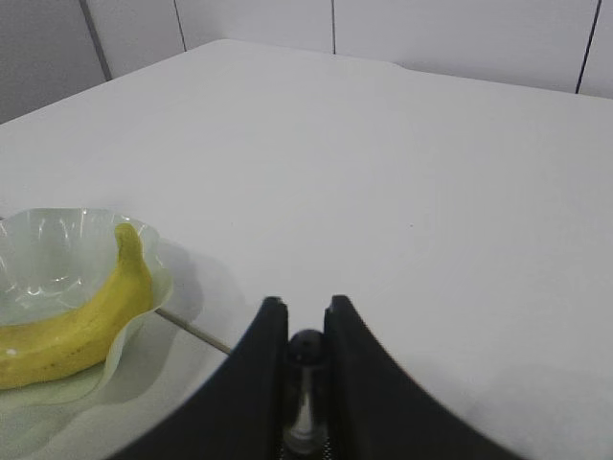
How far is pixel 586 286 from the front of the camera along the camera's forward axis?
0.36 metres

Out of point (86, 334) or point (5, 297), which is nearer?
point (86, 334)

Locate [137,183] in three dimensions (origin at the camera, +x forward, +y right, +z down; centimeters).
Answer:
(53.9, -19.5, -3.2)

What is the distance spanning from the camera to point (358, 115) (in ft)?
2.12

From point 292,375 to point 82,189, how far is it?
51.3 cm

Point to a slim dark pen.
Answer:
(305,383)

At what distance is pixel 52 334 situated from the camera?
309mm

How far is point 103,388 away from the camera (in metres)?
0.31

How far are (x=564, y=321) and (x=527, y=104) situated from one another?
385mm

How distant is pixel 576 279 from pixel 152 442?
37.7cm

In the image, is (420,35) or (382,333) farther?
(420,35)

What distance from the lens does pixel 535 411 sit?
279 mm

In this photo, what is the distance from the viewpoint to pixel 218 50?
3.142 feet

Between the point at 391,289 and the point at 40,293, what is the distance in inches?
11.07

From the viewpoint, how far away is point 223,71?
84.8 centimetres

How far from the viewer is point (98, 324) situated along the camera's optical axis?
0.30 metres

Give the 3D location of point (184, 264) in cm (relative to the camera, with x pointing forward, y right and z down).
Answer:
(41.6, -11.0, 4.6)

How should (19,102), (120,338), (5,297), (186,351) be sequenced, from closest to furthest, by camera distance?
(120,338), (186,351), (5,297), (19,102)
